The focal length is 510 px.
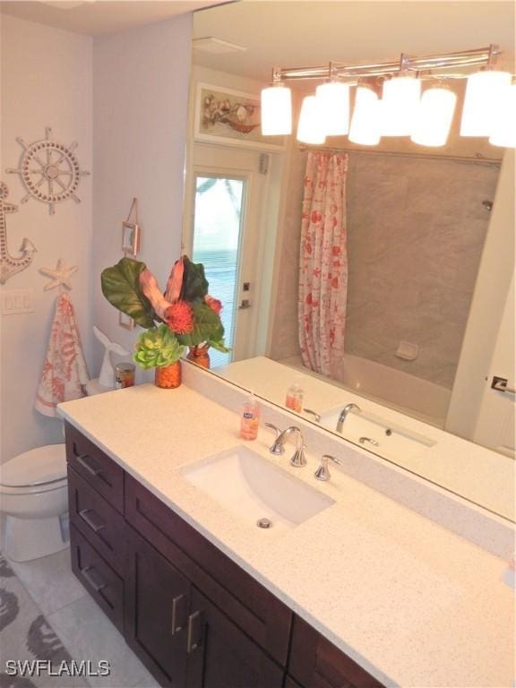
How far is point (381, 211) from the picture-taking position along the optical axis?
1450mm

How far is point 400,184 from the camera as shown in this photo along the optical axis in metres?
1.40

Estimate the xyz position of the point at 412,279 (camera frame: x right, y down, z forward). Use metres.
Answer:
(0.42, -0.17, 1.41)

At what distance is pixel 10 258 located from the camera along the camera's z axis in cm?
228

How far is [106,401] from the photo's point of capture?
1927 millimetres

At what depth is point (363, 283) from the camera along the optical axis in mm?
1527

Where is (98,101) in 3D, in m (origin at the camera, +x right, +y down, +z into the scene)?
(-0.73, -1.10, 2.34)

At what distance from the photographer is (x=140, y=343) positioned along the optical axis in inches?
77.9

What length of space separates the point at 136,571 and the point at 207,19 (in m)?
1.86

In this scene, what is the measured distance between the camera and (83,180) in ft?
8.02

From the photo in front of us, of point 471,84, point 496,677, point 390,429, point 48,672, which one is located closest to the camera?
point 496,677

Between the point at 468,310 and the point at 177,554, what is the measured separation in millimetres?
1030

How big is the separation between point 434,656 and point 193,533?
0.64 metres

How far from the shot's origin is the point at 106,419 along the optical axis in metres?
1.79

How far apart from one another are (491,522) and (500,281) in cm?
59

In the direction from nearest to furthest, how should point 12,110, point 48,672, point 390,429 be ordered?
point 390,429 → point 48,672 → point 12,110

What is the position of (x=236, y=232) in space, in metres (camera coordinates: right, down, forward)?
(-0.08, -0.41, 1.91)

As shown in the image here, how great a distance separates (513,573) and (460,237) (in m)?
0.79

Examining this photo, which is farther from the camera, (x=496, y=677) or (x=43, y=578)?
(x=43, y=578)

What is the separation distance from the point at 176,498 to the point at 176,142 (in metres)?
1.35

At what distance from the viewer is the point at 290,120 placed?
5.35ft

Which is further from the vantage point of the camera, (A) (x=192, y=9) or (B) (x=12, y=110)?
(B) (x=12, y=110)

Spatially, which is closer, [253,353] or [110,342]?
[253,353]
